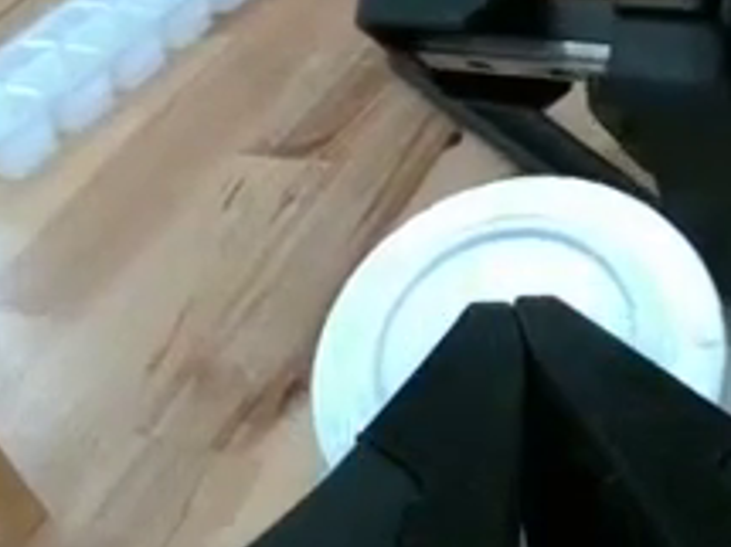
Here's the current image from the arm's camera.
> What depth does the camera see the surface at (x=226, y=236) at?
0.331 m or so.
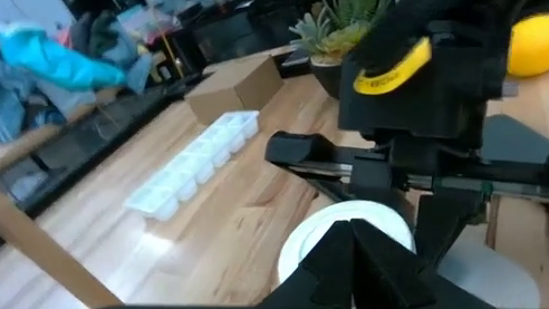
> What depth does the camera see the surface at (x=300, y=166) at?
0.216 m or so.
